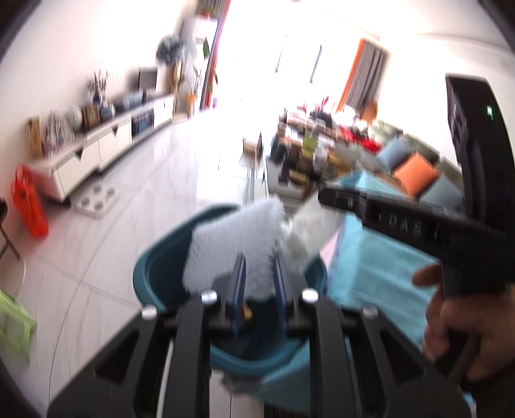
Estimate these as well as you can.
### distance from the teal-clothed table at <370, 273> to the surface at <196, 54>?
11.4 ft

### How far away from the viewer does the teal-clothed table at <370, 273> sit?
0.6 ft

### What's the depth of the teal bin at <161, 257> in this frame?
0.7 ft

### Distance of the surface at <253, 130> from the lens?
9.4 ft

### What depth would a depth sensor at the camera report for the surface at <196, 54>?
7.6 ft

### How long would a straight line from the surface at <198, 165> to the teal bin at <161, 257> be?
5.3 ft

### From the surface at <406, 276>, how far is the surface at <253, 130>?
9.8 ft

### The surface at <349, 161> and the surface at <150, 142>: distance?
6.4 ft

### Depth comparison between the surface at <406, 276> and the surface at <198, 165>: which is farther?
the surface at <198, 165>

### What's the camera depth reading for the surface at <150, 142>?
6.1 ft

